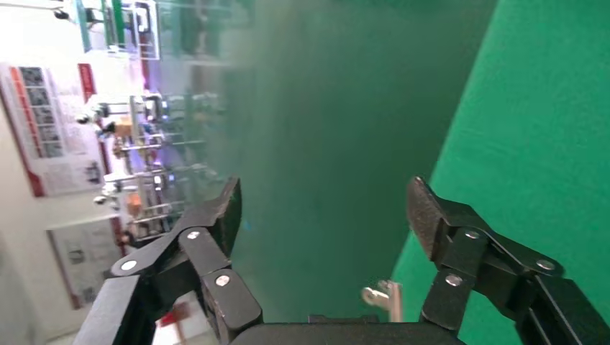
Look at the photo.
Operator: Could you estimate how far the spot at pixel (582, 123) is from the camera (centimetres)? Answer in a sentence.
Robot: The estimated depth of the spot at pixel (582, 123) from the camera is 23.8 cm.
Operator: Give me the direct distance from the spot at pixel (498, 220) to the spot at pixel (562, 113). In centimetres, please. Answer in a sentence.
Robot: Measured in 3D, the distance from the spot at pixel (498, 220) to the spot at pixel (562, 113) is 10.9 cm.
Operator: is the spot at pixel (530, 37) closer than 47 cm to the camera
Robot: Yes
